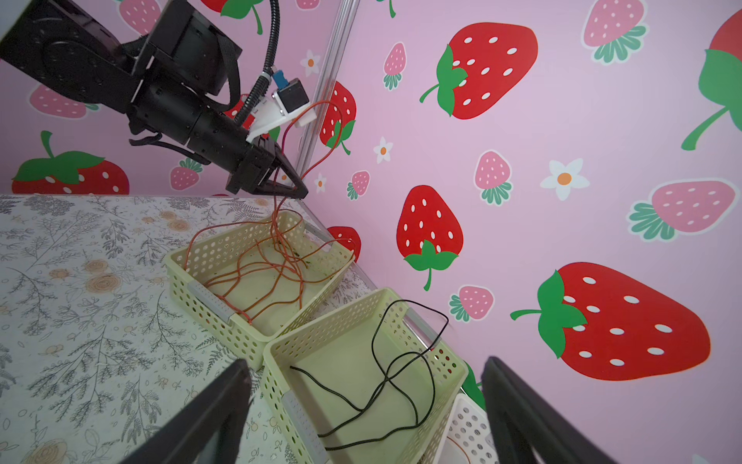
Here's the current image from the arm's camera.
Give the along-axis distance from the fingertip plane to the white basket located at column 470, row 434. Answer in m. 0.162 metres.
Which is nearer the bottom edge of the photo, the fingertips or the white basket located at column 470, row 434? The white basket located at column 470, row 434.
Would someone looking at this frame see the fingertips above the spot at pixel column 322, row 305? No.
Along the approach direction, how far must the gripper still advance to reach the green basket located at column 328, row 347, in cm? 26.9 centimetres.
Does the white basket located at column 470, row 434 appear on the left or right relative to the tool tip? Right.
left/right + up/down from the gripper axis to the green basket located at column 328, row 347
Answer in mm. 65 millimetres to the left, 311 millimetres down.
